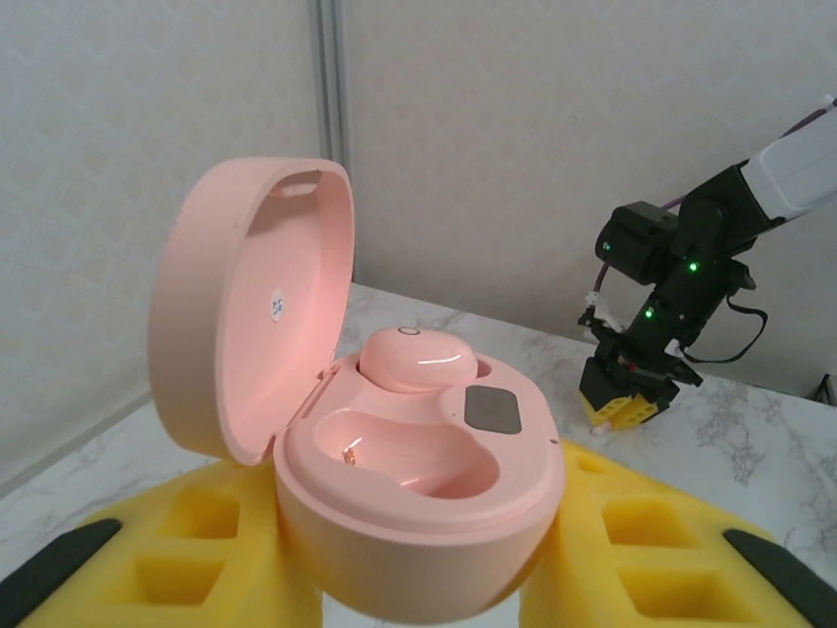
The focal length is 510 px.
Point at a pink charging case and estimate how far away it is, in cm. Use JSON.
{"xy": [419, 523], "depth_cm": 5.3}
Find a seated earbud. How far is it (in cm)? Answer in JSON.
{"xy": [416, 357], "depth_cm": 8.6}
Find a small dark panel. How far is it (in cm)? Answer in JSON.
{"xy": [493, 410], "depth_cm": 7.8}
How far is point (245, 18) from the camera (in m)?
0.61
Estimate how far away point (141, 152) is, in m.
0.54
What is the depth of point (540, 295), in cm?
77.4
